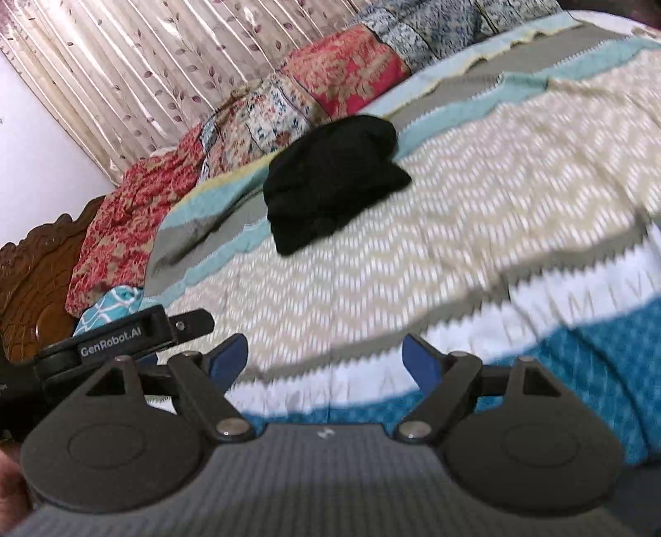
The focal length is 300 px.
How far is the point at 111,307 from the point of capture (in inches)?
30.20

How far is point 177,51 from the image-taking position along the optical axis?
0.978m

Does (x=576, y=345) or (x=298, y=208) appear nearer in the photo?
(x=576, y=345)

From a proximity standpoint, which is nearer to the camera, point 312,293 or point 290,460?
point 290,460

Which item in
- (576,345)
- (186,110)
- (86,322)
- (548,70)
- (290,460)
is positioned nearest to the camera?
(290,460)

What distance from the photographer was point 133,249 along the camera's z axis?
34.72 inches

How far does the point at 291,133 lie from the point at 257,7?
2.601ft

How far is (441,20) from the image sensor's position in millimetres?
507

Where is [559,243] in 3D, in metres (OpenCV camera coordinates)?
(0.171, -0.016, 0.175)

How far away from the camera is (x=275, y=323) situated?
0.359m

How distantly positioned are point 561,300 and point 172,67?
1.482 metres

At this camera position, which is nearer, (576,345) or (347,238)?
(576,345)

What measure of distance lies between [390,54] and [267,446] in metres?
0.731

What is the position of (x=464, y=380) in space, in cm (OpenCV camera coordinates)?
(3.8, 3.1, 7.4)

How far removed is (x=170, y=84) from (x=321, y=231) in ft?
4.013

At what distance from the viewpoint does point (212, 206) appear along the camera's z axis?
74.1 cm

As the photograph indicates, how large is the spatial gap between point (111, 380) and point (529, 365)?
12.6cm

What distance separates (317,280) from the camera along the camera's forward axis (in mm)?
363

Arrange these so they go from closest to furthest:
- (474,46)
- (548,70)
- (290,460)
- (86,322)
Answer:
(290,460) → (548,70) → (474,46) → (86,322)

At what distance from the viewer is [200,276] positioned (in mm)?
628

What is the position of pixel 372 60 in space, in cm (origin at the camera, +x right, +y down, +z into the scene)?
(10.9, -45.5, 57.3)

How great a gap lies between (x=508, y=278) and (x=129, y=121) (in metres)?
1.614

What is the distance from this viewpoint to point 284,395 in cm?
27.4
